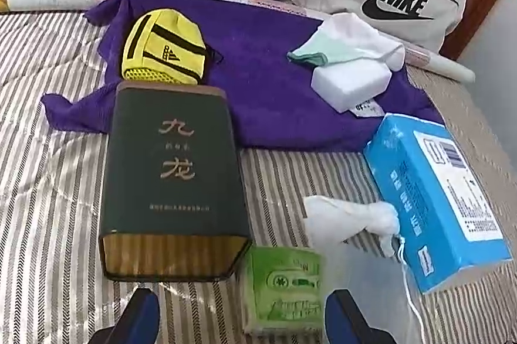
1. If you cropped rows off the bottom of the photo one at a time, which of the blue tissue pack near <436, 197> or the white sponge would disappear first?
the blue tissue pack
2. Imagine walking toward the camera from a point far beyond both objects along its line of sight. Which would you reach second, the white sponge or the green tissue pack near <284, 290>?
the green tissue pack
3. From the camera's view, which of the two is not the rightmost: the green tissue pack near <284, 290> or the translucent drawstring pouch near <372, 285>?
the green tissue pack
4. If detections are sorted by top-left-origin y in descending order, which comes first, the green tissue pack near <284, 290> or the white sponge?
the green tissue pack
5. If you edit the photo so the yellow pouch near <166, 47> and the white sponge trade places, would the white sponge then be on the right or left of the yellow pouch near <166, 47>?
left
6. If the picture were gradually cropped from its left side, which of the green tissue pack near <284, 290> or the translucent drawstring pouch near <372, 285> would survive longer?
the translucent drawstring pouch
